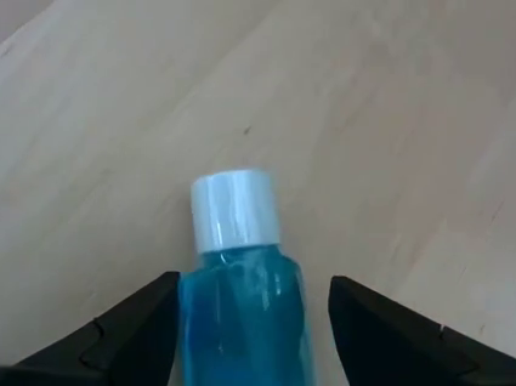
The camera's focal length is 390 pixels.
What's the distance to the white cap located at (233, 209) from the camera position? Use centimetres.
9.8
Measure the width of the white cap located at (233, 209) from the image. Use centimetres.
2.2
